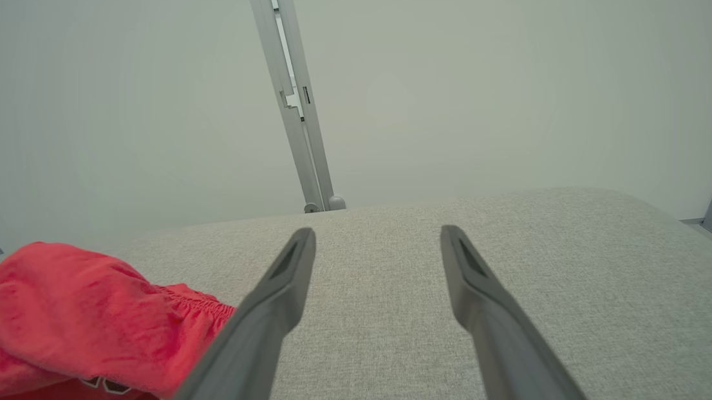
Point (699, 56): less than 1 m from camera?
Yes
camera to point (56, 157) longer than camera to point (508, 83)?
Yes
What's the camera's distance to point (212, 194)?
The distance between the lens and point (212, 194) is 0.792 m.
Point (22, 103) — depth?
Point (22, 103) appears at a camera distance of 0.718 m.
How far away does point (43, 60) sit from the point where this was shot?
The estimated depth of point (43, 60) from the camera is 0.674 m.
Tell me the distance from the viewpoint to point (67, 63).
The range from the camera to point (67, 63) is 0.675 m.
